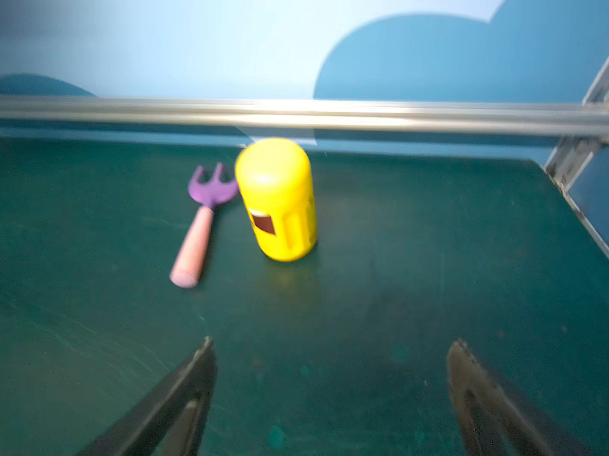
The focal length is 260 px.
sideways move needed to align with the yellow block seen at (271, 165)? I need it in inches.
My estimate is 2.2 inches to the left.
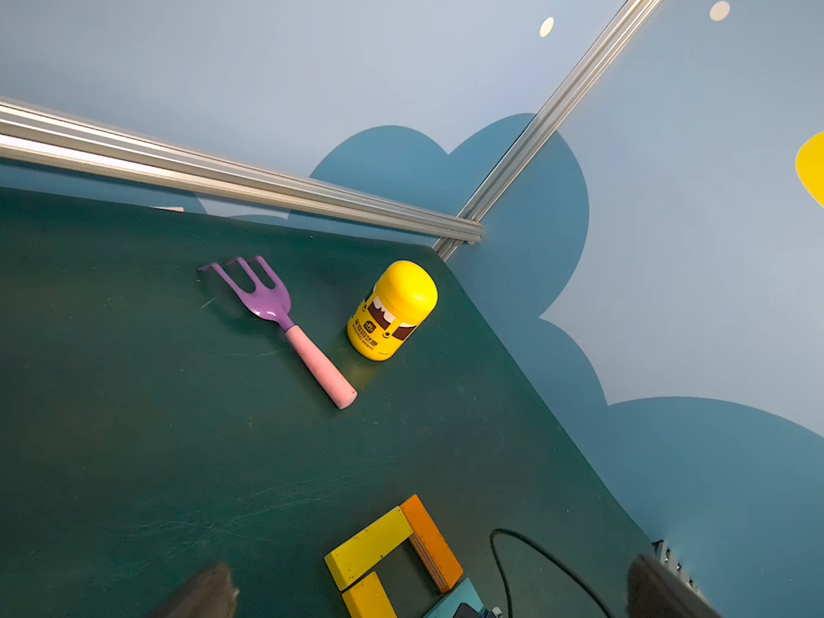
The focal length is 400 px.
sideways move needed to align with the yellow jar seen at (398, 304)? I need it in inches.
My estimate is 1.4 inches to the left.
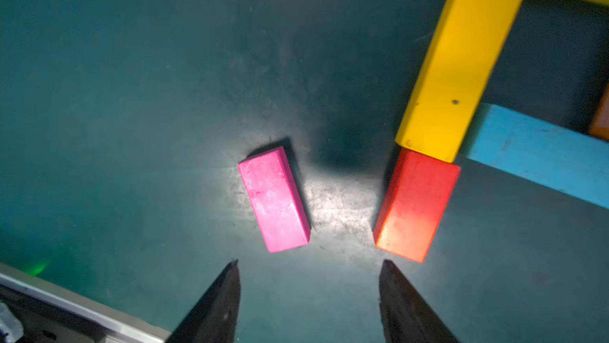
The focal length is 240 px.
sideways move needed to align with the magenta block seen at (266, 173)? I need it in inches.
My estimate is 1.0 inches to the left.
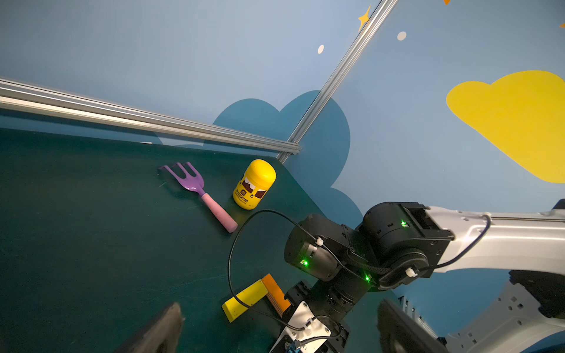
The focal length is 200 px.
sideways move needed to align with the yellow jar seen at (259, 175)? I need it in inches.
My estimate is 1.7 inches to the left.
